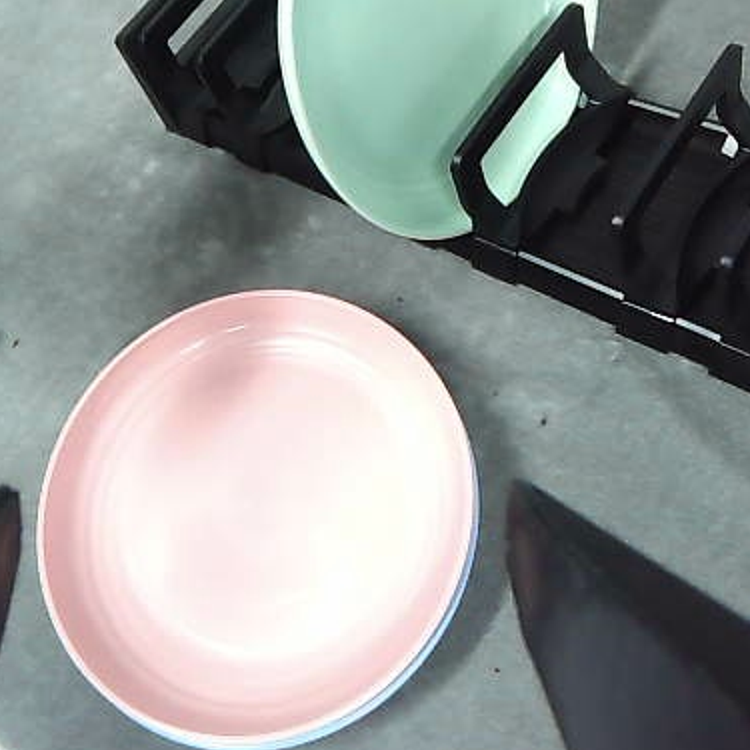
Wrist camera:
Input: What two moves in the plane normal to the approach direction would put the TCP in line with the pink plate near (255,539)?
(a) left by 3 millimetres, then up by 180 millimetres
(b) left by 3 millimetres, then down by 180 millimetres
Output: (b) left by 3 millimetres, then down by 180 millimetres
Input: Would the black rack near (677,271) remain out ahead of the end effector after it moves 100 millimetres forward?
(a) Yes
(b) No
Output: (a) Yes
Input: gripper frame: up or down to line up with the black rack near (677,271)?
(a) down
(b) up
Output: (a) down
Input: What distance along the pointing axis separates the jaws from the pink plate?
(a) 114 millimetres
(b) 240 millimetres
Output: (b) 240 millimetres
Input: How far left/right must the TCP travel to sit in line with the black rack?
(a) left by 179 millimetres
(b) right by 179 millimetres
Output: (b) right by 179 millimetres
